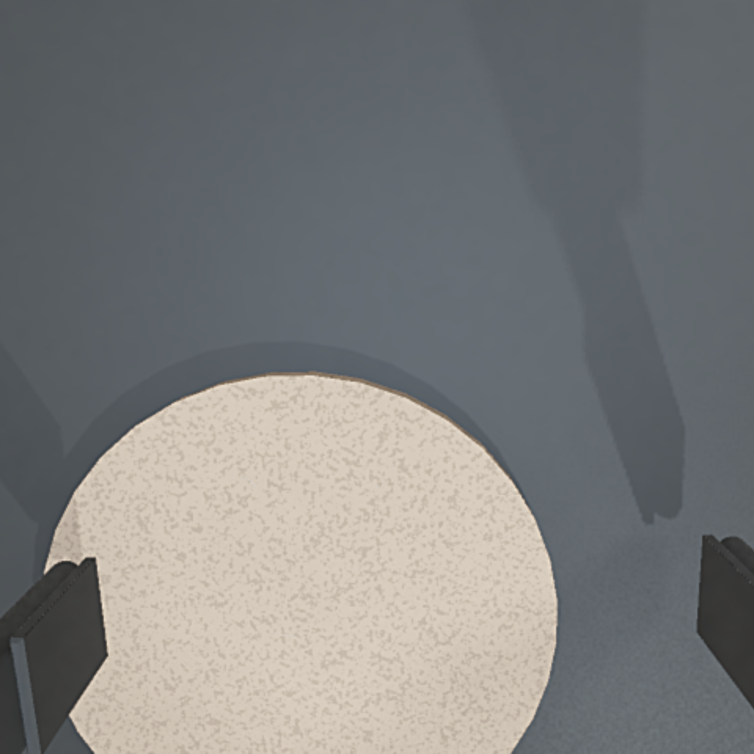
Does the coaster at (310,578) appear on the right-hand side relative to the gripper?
No
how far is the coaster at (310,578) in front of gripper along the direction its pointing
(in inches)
Around 0.4 in to go.
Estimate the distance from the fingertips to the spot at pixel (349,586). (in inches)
approx 0.5 in
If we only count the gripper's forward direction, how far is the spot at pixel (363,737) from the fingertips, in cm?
That'd be 0.8 cm.
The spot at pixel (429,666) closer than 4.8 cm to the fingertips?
Yes
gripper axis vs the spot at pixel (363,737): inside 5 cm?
Yes
